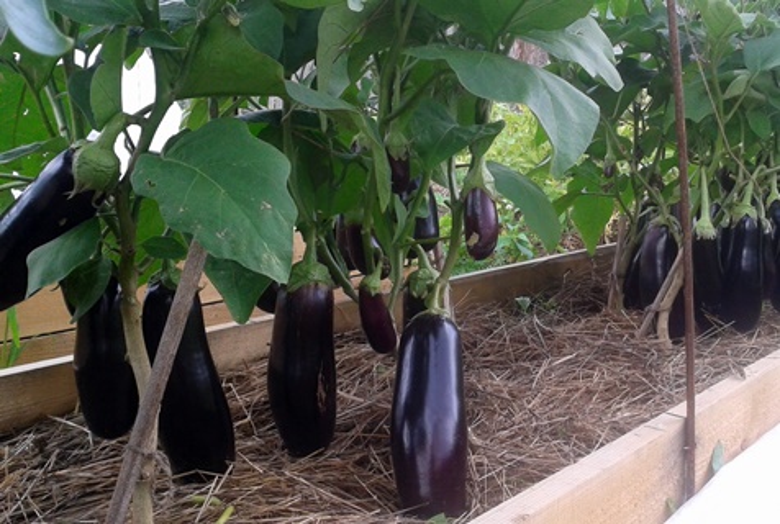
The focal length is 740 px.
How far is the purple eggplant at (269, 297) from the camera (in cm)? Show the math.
Opposite edges: (272, 281), (266, 312)
Actual size ≈ 3.6 cm
Size in the image = √((272 − 266)² + (312 − 281)²) = 32 px
Depth = focal length × actual size ÷ size in the image = 740 × 3.6 ÷ 32 = 83.2 cm
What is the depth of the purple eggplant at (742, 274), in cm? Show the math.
Opposite edges: (747, 215), (741, 332)
Actual size ≈ 18.7 cm
Size in the image = √((747 − 741)² + (332 − 215)²) = 117 px
Depth = focal length × actual size ÷ size in the image = 740 × 18.7 ÷ 117 = 118.3 cm
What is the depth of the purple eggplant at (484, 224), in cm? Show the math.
Opposite edges: (478, 187), (482, 260)
Actual size ≈ 6.5 cm
Size in the image = √((482 − 478)² + (260 − 187)²) = 73 px
Depth = focal length × actual size ÷ size in the image = 740 × 6.5 ÷ 73 = 65.9 cm
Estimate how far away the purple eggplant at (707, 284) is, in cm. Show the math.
Opposite edges: (705, 239), (708, 329)
Actual size ≈ 14.6 cm
Size in the image = √((708 − 705)² + (329 − 239)²) = 90 px
Depth = focal length × actual size ÷ size in the image = 740 × 14.6 ÷ 90 = 120.0 cm
